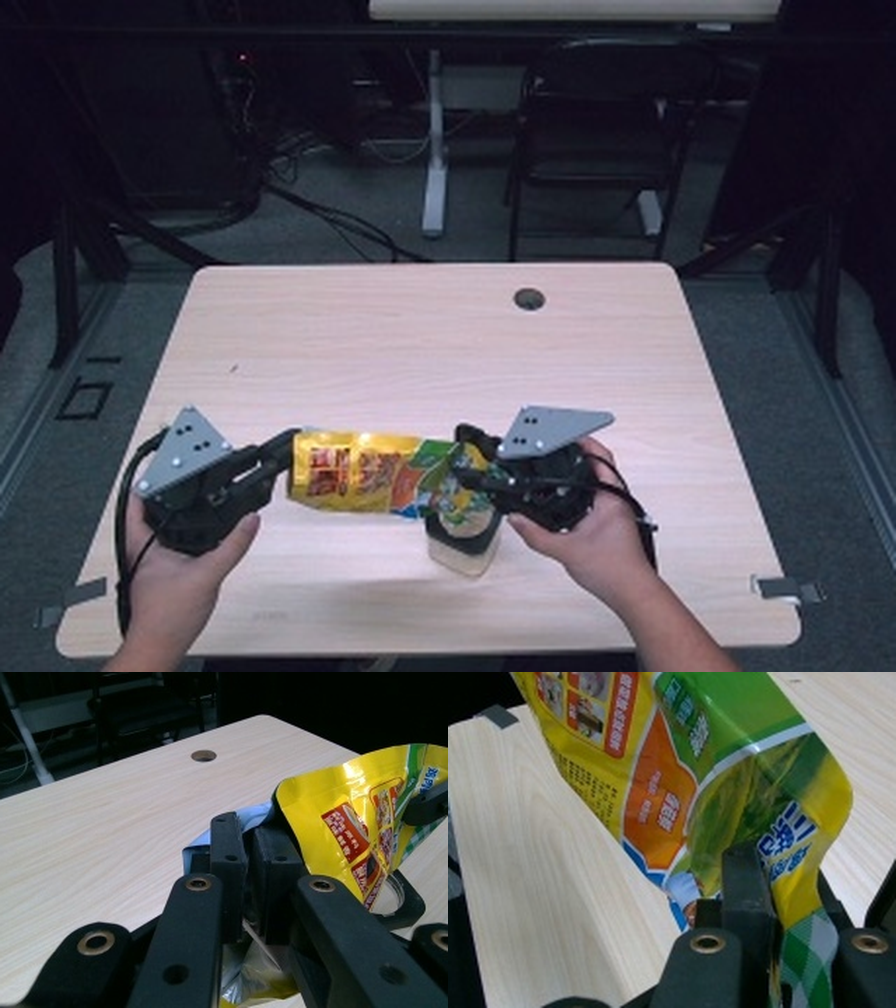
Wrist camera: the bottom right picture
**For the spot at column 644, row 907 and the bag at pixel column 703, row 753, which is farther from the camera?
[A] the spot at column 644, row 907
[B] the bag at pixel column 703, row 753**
[A] the spot at column 644, row 907

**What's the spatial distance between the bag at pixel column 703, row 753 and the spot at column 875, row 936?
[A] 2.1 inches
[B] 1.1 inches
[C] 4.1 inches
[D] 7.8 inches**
[A] 2.1 inches

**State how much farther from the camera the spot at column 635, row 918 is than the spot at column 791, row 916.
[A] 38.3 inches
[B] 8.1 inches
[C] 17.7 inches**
[B] 8.1 inches

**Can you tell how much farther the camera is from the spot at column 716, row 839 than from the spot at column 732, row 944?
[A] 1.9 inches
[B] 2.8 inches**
[A] 1.9 inches

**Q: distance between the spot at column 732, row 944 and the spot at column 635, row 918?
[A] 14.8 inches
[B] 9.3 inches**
[B] 9.3 inches

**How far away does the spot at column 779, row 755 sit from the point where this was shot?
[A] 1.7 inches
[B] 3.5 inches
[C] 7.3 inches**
[B] 3.5 inches

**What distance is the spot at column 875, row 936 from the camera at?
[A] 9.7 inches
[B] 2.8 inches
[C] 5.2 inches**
[B] 2.8 inches

